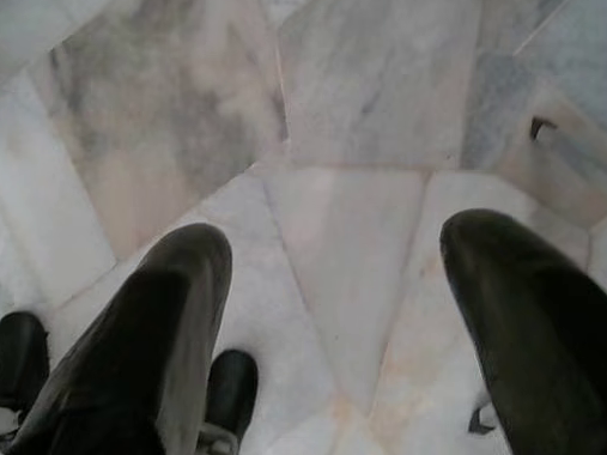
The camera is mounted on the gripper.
Depth estimate for point 329,386, please. In millimetres, please.
Answer: 647 millimeters
Is point 309,59 less than 1000 millimeters from the camera?
Answer: yes
Depth reading at point 351,338 (millimetres)?
Answer: 651 millimeters
How far would I have to move to get from point 309,59 to point 399,321 in a straight line (millimetres)?
Answer: 376 millimeters
Depth reading at point 399,321 (millimetres)?
Answer: 653 millimeters
What's the as-the-crow-flies distance from point 329,386 to point 423,31 (millimetres)?
Answer: 498 millimeters
distance point 32,298 and point 351,338
In millimetres, please.
Answer: 438 millimeters
